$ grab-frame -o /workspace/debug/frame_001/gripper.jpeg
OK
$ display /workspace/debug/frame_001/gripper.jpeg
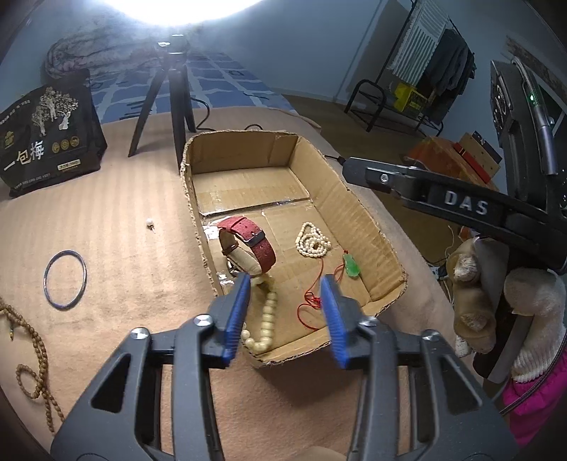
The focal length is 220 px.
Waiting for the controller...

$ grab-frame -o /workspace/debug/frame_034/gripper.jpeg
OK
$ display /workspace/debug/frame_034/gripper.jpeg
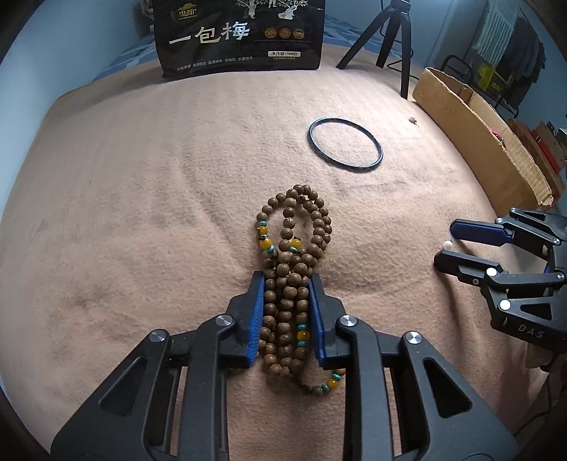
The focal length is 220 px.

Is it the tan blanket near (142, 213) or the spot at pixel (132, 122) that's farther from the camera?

The spot at pixel (132, 122)

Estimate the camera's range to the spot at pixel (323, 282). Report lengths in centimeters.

12.2 centimeters

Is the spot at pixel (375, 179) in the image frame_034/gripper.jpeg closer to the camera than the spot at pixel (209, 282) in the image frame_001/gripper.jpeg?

Yes

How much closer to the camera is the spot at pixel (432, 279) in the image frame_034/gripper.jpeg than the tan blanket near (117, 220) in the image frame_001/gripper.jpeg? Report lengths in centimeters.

8.1 centimeters

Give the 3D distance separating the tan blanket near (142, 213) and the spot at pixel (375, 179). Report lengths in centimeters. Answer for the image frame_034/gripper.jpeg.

18.3 centimeters

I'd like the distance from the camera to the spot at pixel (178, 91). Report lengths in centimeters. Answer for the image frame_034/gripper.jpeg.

21.2 centimeters

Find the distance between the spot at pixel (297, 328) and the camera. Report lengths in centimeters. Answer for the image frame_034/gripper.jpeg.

10.7 centimeters

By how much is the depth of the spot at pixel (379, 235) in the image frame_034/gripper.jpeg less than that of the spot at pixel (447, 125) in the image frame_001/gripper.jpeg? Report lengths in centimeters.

189.0 centimeters

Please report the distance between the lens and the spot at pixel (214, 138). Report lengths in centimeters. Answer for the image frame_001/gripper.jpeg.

26.0 centimeters

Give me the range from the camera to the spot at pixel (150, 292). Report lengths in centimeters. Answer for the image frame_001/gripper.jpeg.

17.7 centimeters

